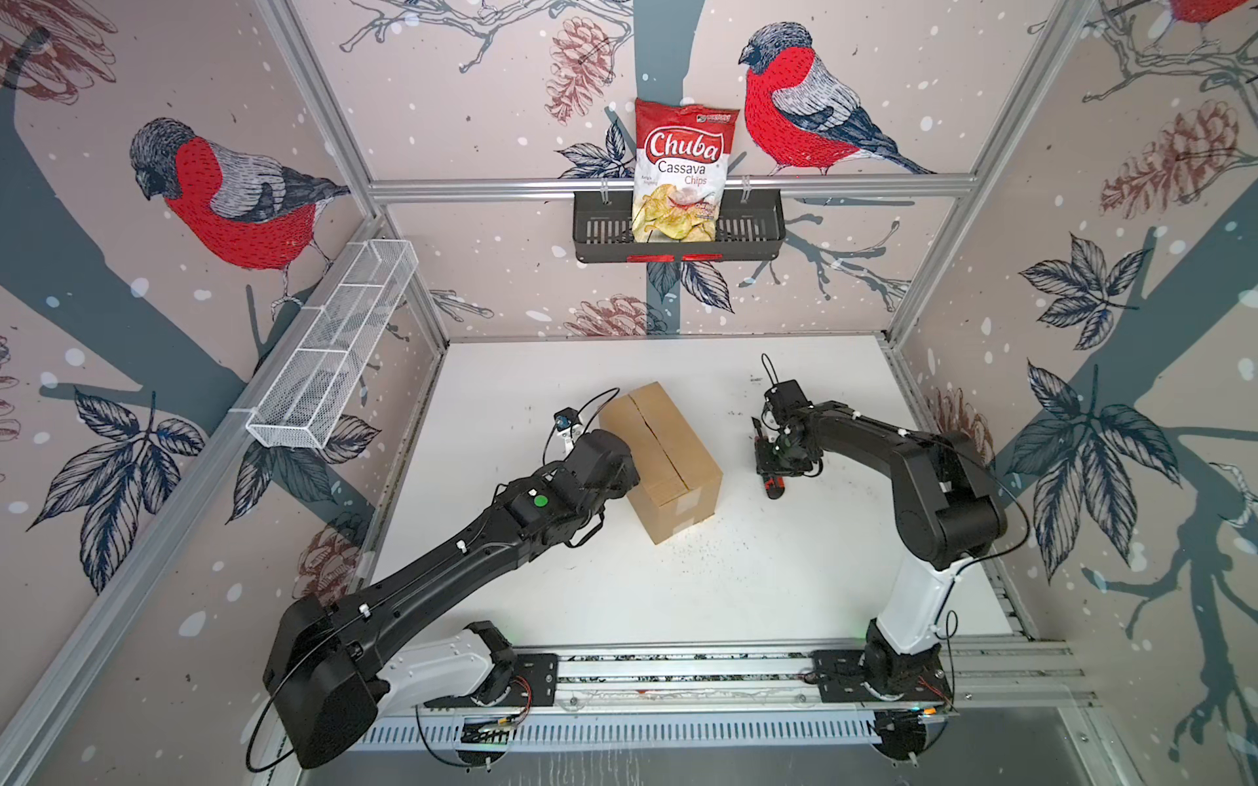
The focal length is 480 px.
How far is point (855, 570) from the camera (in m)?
0.859
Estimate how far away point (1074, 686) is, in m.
0.742
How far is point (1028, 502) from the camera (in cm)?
84.1
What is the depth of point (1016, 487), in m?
0.872
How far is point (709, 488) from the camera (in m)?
0.789
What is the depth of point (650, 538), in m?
0.897
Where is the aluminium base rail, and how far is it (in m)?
(690, 680), 0.756 m
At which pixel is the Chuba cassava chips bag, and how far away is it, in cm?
(668, 209), 89.0 cm
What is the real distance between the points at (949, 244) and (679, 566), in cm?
88.7
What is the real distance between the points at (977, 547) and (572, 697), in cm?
60.2
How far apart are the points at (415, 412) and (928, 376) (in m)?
1.241
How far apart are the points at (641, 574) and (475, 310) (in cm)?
76.4
